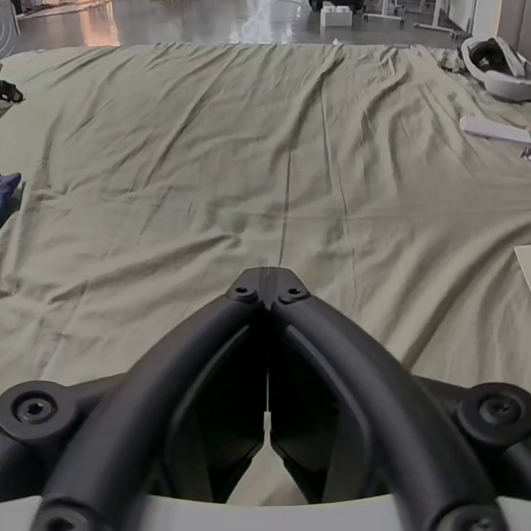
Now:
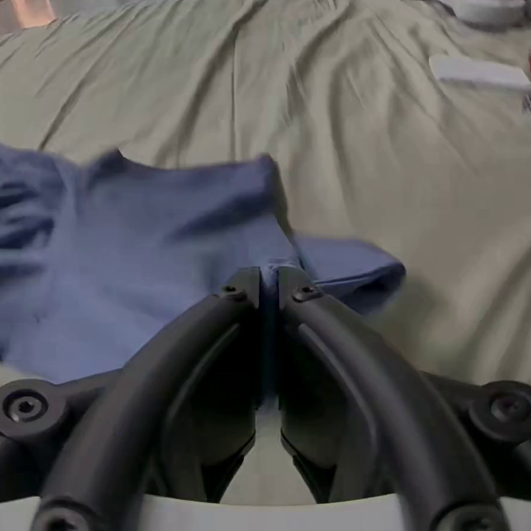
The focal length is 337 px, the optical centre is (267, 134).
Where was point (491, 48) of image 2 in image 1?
[508, 115]
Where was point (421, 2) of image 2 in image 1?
[461, 76]
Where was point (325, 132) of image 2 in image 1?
[386, 153]
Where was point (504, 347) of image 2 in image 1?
[490, 278]
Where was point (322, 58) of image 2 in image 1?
[384, 108]
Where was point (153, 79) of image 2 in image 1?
[263, 104]
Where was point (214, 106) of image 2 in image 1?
[311, 128]
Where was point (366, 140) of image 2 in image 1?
[411, 160]
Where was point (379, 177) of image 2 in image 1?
[418, 181]
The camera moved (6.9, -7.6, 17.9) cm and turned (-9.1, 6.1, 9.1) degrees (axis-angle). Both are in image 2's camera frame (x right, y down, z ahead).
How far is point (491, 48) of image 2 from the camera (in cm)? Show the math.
Same point in image 1: (508, 115)
Lens distortion: too large to triangulate
Depth ≈ 45.7 cm
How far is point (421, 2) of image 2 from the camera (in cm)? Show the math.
Same point in image 1: (461, 76)
Lens distortion: too large to triangulate
Depth ≈ 61.9 cm
